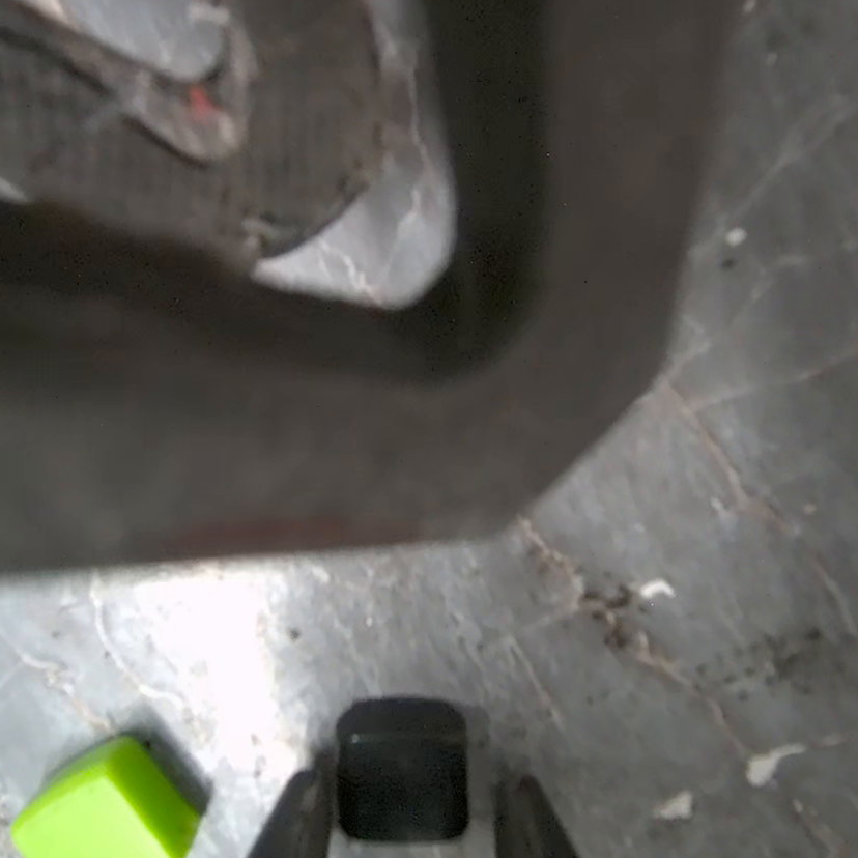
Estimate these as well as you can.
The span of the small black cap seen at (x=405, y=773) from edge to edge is 1.7 centimeters.
